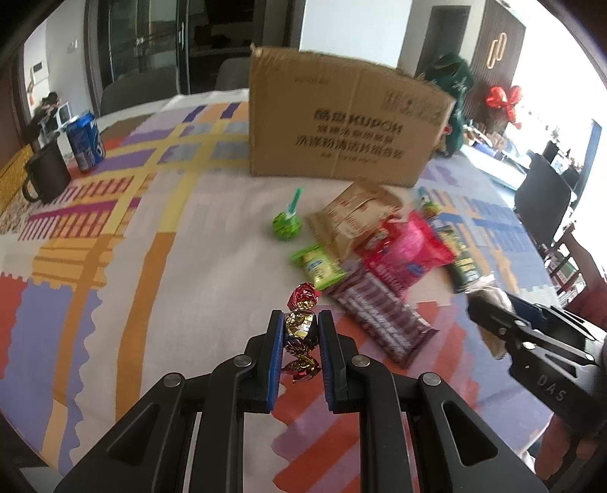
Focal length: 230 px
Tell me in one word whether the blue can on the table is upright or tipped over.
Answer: Upright
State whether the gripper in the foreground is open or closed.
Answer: Mostly closed, around a wrapped candy
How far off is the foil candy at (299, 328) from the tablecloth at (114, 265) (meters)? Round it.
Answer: 0.20
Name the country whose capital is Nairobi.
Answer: Nairobi is the capital of Kenya.
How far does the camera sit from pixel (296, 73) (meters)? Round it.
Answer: 0.16
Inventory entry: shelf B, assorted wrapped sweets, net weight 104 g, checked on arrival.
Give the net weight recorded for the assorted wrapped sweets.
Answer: 104 g
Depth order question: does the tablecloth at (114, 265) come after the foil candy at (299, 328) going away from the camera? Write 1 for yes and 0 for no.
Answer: 1
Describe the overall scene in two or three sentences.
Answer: A table with a colorful patterned cloth holds a cardboard box, a dark mug, a blue can and a scattering of wrapped snacks and candies. Black gripper fingers reach in from the bottom, around a shiny red and gold wrapped candy. Chairs, doors and a bright area with a red bow are visible in the background.
